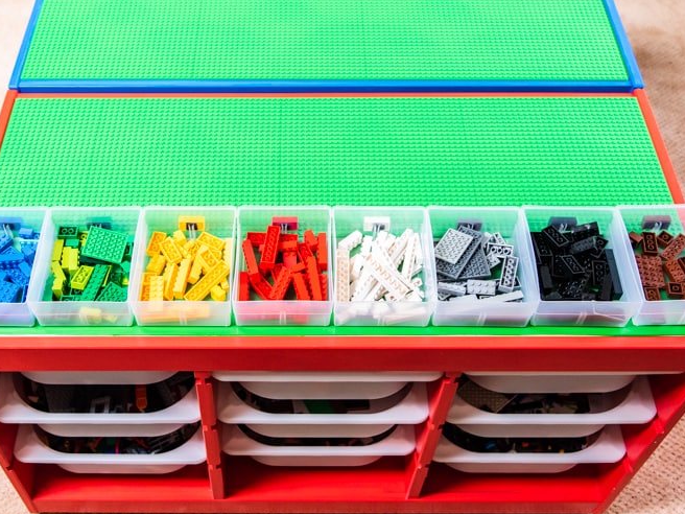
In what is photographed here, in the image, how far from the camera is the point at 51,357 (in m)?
1.31

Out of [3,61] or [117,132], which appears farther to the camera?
[3,61]

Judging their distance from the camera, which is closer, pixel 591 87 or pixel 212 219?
pixel 212 219

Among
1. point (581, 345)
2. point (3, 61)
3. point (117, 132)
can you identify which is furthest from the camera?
point (3, 61)

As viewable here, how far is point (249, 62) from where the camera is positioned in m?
1.72

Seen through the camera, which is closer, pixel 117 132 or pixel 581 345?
pixel 581 345

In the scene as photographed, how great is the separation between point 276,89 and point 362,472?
905 mm

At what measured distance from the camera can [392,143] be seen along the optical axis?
1.60 m

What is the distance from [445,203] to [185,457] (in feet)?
2.50

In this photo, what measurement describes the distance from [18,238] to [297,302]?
546 mm

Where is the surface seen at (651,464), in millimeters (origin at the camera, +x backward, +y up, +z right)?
(-1939, -521, 775)

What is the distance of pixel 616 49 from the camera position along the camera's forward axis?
5.86 feet

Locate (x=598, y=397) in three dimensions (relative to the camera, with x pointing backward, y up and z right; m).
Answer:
(-1.68, -0.31, 0.56)

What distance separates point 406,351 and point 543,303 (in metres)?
0.25

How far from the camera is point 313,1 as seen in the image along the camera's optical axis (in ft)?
6.08

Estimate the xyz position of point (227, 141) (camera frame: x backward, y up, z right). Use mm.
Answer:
(-1582, 237, -237)

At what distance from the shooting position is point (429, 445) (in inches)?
62.5

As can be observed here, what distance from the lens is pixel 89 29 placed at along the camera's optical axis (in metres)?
1.76

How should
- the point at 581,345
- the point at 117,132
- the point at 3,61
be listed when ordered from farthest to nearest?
the point at 3,61 → the point at 117,132 → the point at 581,345

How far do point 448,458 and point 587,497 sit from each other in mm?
379

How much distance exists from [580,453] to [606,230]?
52 cm

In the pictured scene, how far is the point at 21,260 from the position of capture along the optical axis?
1.37 m

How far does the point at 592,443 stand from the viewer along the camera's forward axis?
172 cm
